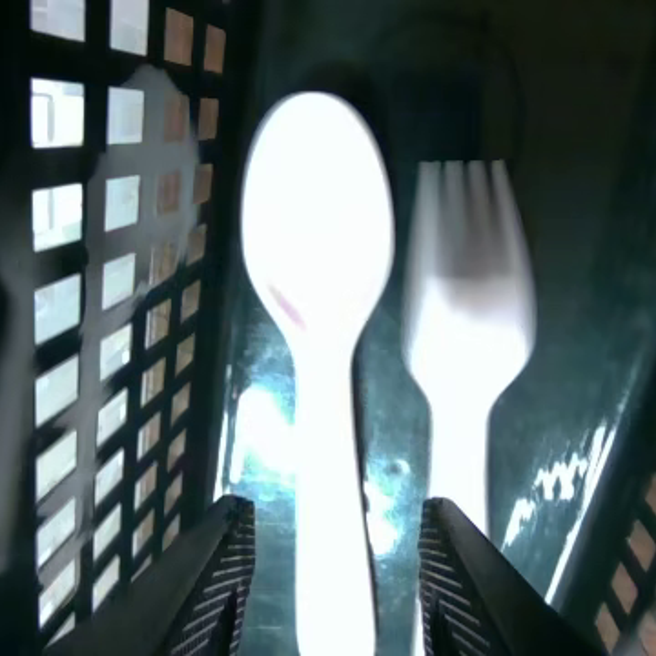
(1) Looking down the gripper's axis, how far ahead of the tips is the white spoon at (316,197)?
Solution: 1.8in
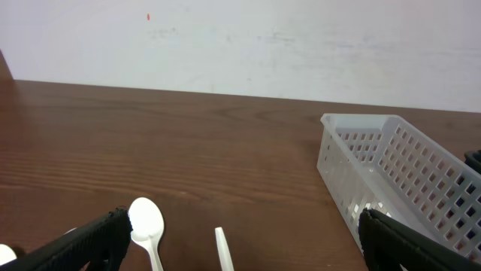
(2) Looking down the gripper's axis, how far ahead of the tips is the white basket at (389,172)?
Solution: 8.9in
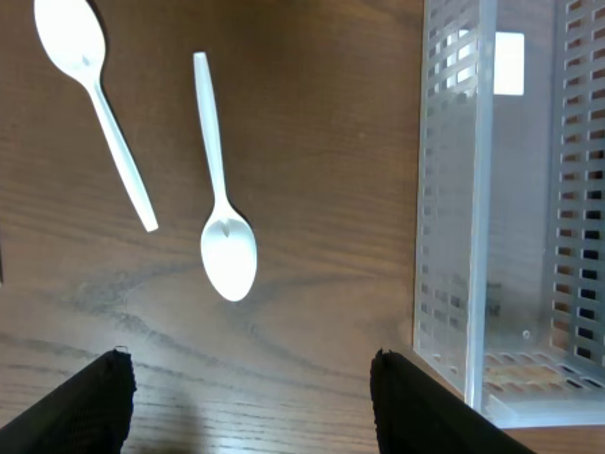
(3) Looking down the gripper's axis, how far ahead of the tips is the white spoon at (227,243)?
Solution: 7.5in
